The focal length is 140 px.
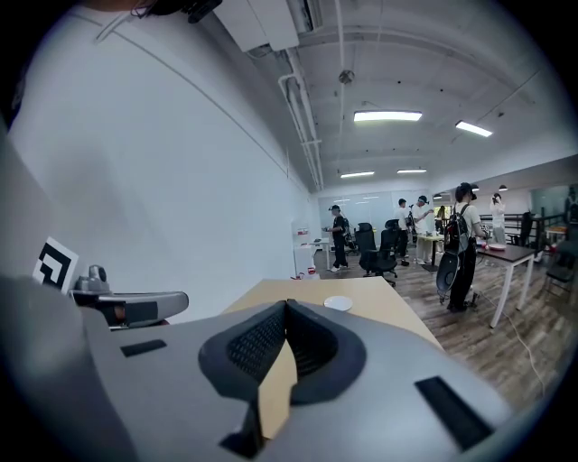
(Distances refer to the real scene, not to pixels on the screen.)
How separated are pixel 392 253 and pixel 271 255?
7.406 ft

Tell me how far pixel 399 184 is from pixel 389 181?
17.26 inches

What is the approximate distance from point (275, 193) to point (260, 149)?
0.546 metres

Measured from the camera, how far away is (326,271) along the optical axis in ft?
10.319

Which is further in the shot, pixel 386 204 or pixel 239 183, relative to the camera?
pixel 386 204

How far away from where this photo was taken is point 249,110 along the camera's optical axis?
111.4 cm

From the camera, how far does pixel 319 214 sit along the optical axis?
191.09 inches

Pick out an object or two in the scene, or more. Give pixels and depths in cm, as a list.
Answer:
- plate [339, 303]: 66.1 cm

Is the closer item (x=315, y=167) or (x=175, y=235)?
(x=175, y=235)

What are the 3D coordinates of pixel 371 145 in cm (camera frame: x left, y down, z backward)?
(-249.2, -261.5, -335.5)

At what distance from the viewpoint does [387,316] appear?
47.9cm

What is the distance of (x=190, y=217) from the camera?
566mm

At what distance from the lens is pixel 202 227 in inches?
25.14

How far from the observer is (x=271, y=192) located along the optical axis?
1.555 metres

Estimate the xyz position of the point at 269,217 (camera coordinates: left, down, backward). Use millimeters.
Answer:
(214, -160, -1454)

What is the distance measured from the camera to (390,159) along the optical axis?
380.1 cm

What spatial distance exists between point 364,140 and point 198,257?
4.516 metres

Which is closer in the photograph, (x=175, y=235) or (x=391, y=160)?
(x=175, y=235)
